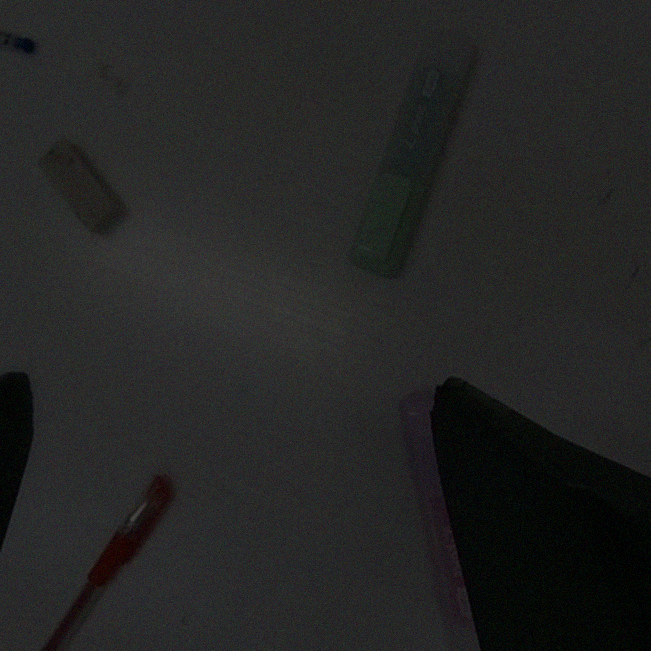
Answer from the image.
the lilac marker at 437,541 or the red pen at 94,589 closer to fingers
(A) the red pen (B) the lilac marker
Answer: B
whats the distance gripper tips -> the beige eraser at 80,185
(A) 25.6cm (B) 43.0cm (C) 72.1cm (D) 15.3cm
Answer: A
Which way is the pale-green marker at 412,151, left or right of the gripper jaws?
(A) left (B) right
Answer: B
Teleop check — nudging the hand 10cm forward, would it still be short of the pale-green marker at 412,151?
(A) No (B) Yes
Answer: B
